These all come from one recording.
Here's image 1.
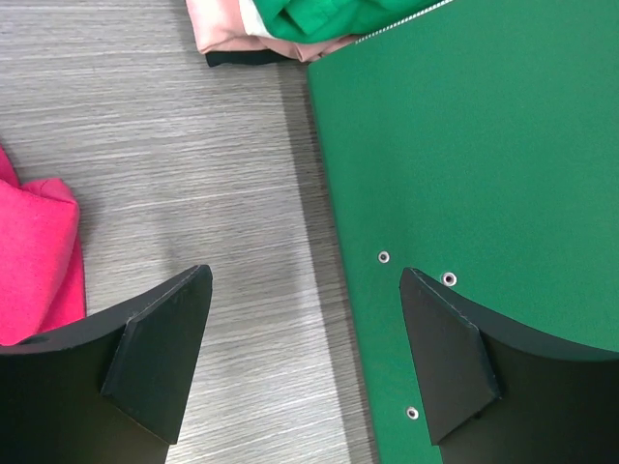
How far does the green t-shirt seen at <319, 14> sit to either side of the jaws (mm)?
6 mm to the right

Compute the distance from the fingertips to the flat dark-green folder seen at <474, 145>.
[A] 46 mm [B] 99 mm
[B] 99 mm

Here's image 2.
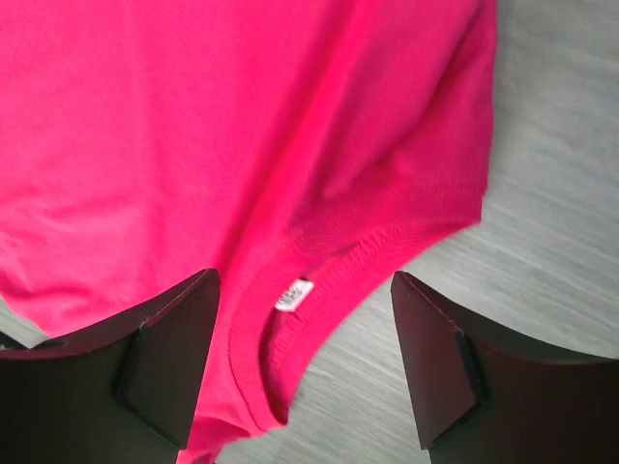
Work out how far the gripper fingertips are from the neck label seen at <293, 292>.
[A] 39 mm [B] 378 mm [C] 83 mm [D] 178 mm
[C] 83 mm

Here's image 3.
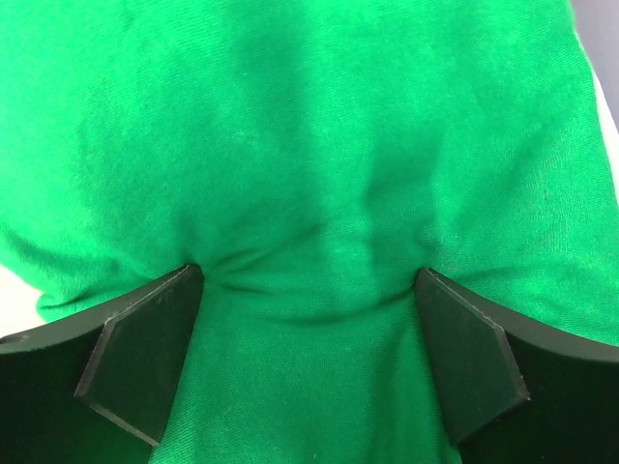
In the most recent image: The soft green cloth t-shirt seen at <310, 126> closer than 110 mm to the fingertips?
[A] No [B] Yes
[B] Yes

